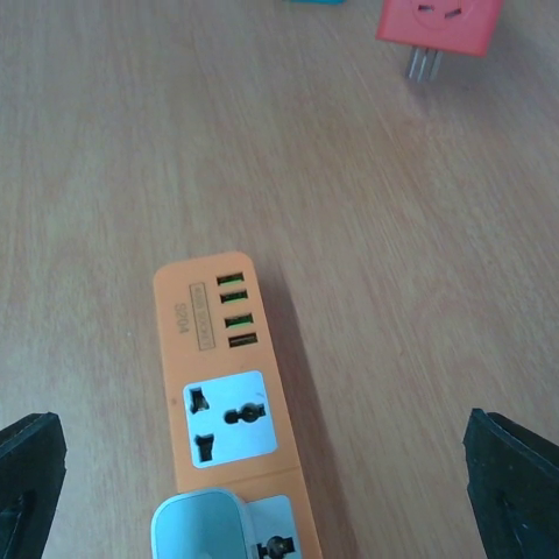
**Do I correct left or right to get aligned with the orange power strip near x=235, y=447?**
left

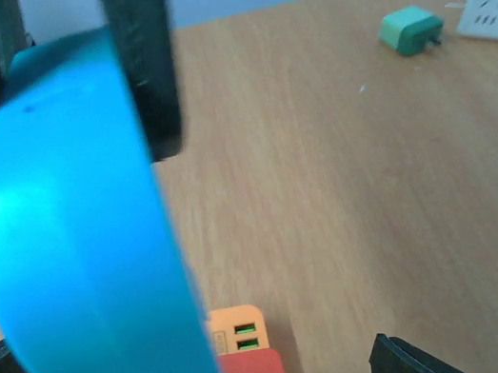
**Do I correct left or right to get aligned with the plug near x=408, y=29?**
right

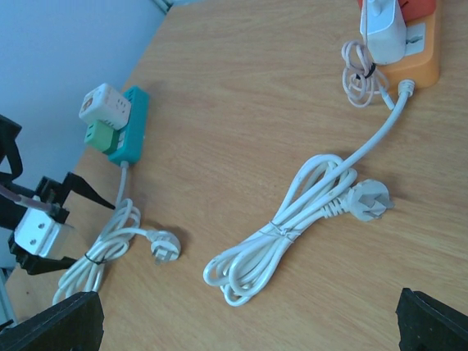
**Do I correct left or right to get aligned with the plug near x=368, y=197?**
right

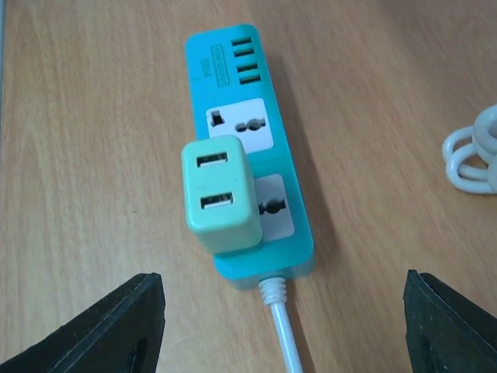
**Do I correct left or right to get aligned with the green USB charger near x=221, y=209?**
left

